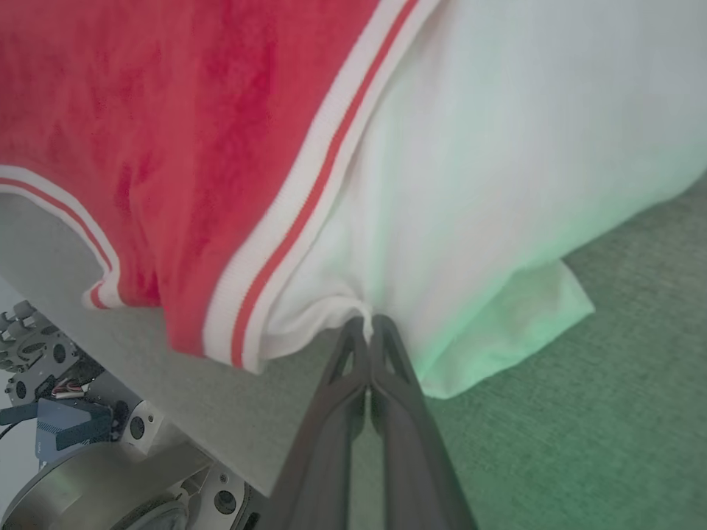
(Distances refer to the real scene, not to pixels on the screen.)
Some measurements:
the spot at 462,291 ↔ the spot at 551,213 distance ... 3.4 centimeters.
camera-to-spot at 462,291 distance ... 10.6 centimeters.
the spot at 620,403 distance from viewpoint ... 10.2 centimeters.
closest between the spot at 148,89 and the spot at 543,274 ... The spot at 543,274.
